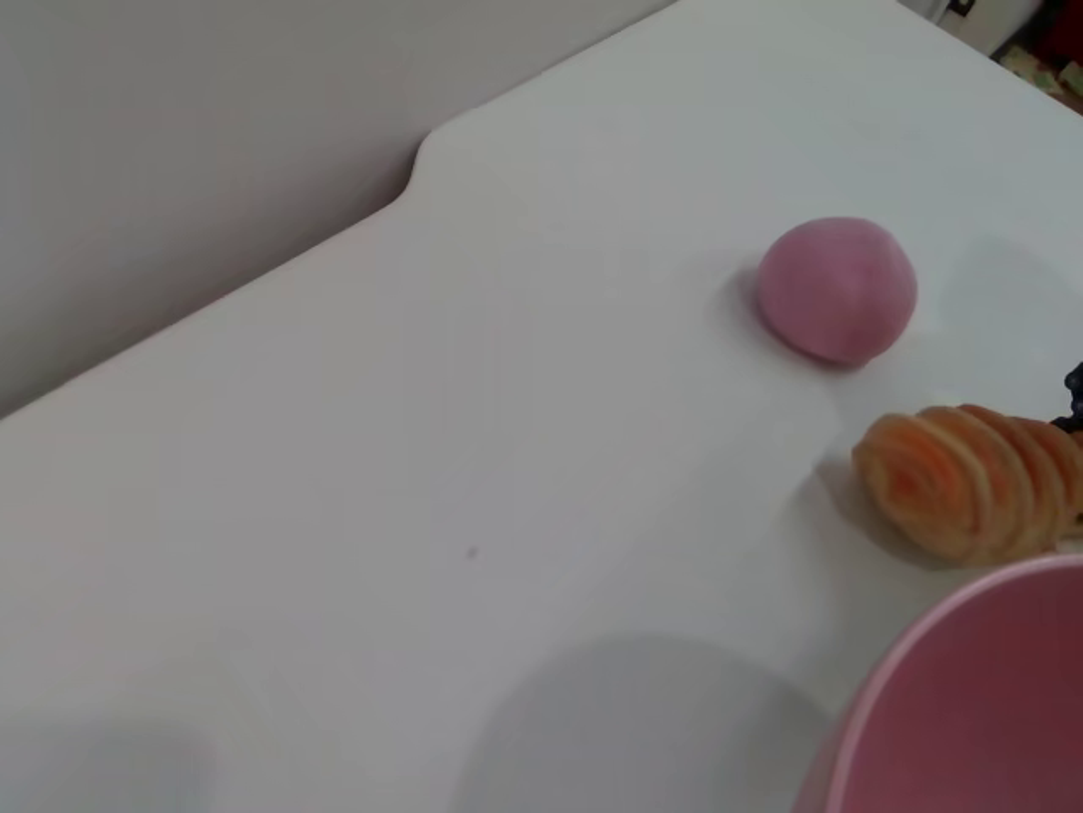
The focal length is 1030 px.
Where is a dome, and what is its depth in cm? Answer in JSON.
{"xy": [838, 288], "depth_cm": 42.5}
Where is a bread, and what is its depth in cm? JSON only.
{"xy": [973, 483], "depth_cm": 36.0}
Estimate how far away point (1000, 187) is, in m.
0.578
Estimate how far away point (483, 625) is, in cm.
32.9
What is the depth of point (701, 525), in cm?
37.7
